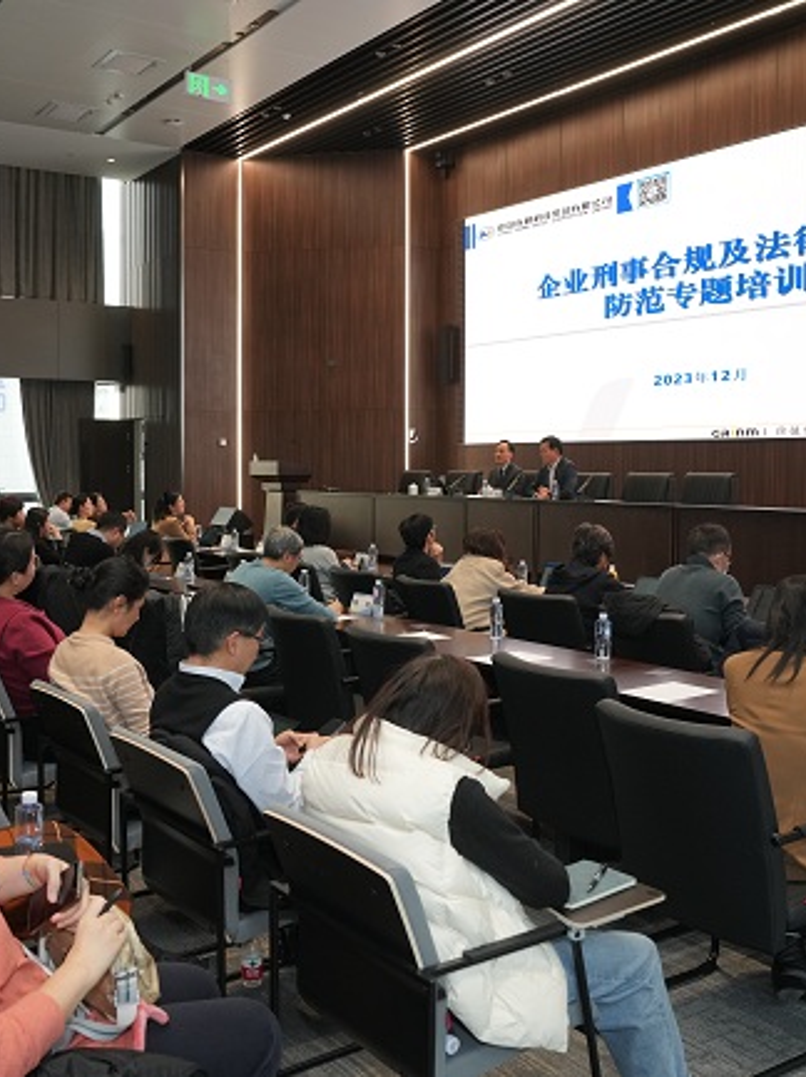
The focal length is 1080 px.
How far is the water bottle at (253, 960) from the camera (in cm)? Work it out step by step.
Endpoints: (254, 939), (251, 988)
True span ~ 15.6 cm
Span in the image = sqrt((254 - 251)**2 + (988 - 939)**2) = 49 px
Depth = focal length * true span / span in the image = 1080 * 15.6 / 49 = 343.8 cm
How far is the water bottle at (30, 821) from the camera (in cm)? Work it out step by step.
Endpoints: (30, 789), (30, 852)
True span ~ 14.1 cm
Span in the image = 852 - 789 = 63 px
Depth = focal length * true span / span in the image = 1080 * 14.1 / 63 = 241.7 cm
